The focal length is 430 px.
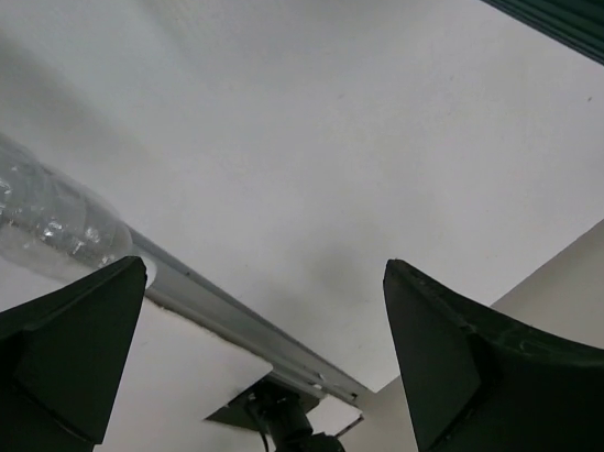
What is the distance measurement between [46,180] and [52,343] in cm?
24.5

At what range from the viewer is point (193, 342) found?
47.7cm

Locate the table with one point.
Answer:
[265, 274]

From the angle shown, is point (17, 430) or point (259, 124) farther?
point (259, 124)

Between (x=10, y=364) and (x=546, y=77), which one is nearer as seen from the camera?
(x=10, y=364)

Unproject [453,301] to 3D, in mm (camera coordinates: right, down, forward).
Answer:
(36, 18, 106)

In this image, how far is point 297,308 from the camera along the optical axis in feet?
1.78

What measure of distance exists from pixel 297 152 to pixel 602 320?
0.75 meters

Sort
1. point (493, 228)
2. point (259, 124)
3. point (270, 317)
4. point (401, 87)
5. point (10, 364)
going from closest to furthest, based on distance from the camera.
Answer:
point (10, 364) → point (259, 124) → point (401, 87) → point (270, 317) → point (493, 228)

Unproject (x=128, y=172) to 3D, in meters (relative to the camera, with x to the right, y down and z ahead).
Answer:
(-0.129, -0.040, 0.312)

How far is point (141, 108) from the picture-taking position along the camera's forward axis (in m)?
0.29

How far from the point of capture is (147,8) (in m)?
0.25

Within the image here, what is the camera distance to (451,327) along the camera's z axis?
0.321ft

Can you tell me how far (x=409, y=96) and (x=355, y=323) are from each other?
1.183 feet

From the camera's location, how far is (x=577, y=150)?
0.61m

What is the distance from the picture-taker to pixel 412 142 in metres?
0.44

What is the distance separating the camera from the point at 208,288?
17.25 inches

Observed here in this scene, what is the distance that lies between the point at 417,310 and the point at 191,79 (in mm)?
236
